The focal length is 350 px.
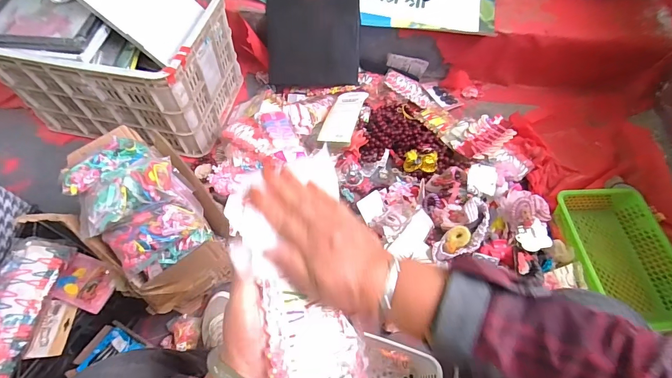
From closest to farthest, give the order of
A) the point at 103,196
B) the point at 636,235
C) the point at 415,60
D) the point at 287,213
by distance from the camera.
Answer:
the point at 287,213 → the point at 103,196 → the point at 636,235 → the point at 415,60

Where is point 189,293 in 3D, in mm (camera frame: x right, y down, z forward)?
(-260, 185, 627)

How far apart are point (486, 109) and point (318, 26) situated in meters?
0.606

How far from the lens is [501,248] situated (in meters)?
0.788

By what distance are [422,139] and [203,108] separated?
0.600 meters

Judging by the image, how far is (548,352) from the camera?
244 millimetres

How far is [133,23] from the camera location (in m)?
0.787

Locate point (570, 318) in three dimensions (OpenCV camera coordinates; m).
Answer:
(0.168, 0.093, 0.254)

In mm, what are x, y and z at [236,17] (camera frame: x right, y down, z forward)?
(-293, -506, 1027)

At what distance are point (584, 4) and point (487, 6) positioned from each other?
35.4 centimetres

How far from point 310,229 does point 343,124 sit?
2.162 ft

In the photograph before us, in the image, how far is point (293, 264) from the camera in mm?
302

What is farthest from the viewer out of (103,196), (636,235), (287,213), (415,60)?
(415,60)

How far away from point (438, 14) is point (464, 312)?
1.033 metres

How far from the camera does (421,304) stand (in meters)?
0.284

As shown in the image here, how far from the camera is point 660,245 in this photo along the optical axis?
2.822 ft

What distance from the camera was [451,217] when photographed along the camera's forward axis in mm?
835

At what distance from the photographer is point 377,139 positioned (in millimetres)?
979

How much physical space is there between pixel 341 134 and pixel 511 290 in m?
0.688

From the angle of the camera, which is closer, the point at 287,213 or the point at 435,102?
the point at 287,213

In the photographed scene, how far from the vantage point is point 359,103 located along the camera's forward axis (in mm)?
993

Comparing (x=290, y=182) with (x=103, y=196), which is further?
(x=103, y=196)

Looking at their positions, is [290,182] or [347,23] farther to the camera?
[347,23]
